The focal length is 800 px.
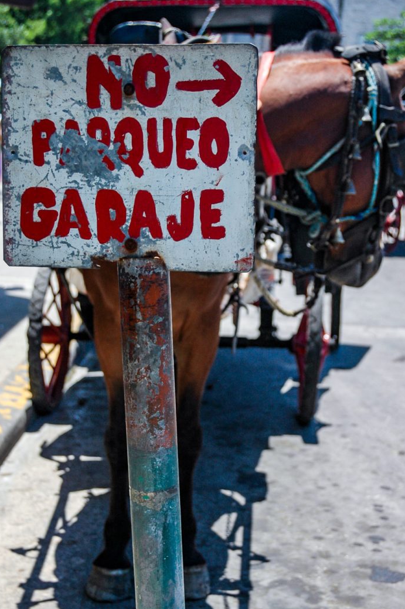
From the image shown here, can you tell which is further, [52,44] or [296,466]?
[296,466]

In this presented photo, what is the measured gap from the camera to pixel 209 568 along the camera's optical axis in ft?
11.7

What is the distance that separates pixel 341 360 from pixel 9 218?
5.27m

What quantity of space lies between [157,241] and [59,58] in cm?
47

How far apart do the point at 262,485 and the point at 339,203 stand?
1868 millimetres

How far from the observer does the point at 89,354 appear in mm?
6643

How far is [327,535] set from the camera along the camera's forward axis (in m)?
3.91

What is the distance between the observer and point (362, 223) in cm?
339

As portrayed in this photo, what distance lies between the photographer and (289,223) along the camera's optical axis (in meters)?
3.64

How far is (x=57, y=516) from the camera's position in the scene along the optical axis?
400cm

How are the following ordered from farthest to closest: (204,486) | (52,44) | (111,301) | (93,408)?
(93,408) → (204,486) → (111,301) → (52,44)

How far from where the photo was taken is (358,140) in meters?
3.20

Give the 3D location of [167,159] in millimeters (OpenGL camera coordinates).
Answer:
(-78, 327, -1814)

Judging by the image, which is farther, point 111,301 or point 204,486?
point 204,486

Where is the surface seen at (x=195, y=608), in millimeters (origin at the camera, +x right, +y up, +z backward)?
(-29, -1253, -3258)

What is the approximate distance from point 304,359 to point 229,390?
979 millimetres

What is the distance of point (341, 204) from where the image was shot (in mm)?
3263

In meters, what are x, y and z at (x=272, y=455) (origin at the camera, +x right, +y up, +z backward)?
(0.43, -0.93, -4.89)

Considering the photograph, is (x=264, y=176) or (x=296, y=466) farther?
(x=296, y=466)

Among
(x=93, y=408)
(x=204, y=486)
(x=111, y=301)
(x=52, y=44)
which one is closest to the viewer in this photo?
(x=52, y=44)

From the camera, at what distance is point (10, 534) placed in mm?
3803

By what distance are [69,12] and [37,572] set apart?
32.8 m

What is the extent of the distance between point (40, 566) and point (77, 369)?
2.90 metres
